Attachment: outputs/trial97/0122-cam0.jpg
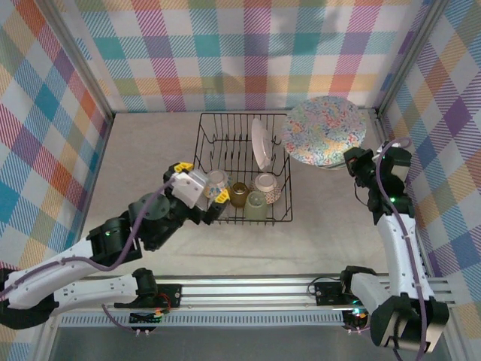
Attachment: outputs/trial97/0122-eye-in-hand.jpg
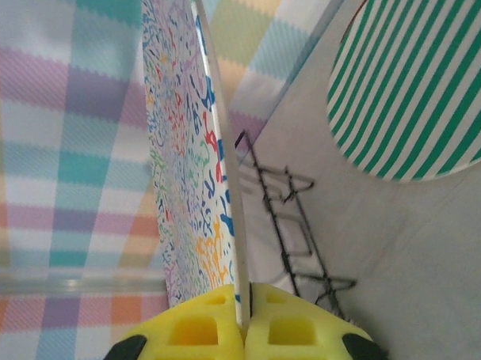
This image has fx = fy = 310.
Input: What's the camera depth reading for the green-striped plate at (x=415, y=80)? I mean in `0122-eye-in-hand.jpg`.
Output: approx. 12.7 in
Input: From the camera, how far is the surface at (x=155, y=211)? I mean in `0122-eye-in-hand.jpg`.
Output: approx. 29.9 in
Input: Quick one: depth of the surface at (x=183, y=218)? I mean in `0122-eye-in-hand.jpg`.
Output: approx. 6.7 in
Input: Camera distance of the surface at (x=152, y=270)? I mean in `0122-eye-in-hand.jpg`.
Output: approx. 38.1 in
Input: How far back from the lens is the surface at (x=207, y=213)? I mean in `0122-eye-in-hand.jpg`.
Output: approx. 4.6 in
